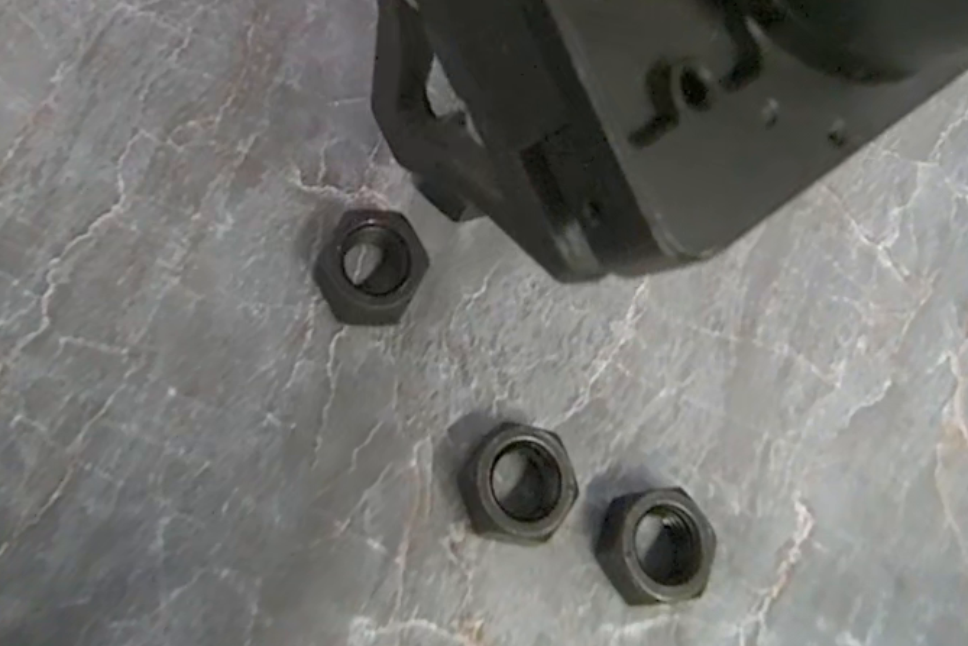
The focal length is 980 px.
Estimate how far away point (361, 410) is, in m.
0.201
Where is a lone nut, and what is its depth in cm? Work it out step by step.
Location: (366, 267)
Edge pixels: (340, 319), (400, 213)
Apparent size = √((400 - 340)² + (319 - 213)²) = 122 px
True size ≈ 2.4 cm
Depth = focal length · true size / apparent size = 980 · 2.4 / 122 = 19.3 cm
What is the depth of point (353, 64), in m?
0.227
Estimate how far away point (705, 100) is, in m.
0.109
